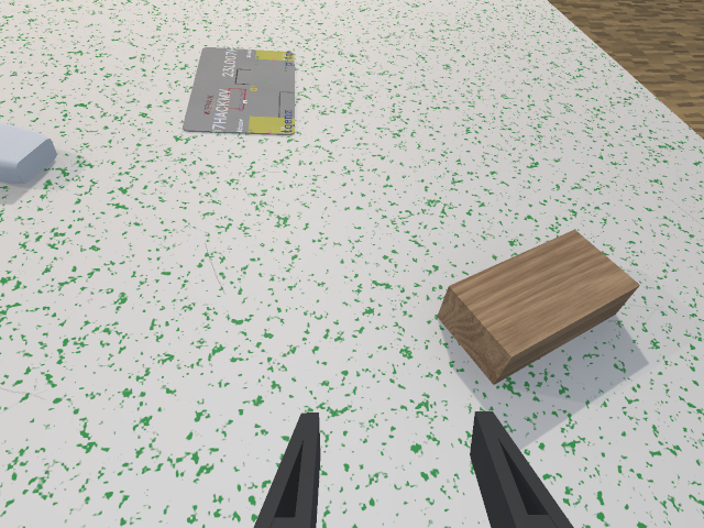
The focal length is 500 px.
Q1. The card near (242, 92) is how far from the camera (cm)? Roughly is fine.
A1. Around 27 cm

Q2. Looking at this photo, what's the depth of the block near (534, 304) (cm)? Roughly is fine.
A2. Around 17 cm

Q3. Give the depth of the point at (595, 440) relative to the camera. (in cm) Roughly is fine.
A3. Around 15 cm

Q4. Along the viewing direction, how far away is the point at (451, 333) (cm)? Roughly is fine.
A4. Around 18 cm

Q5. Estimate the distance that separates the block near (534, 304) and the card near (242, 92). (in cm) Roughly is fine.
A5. Around 19 cm

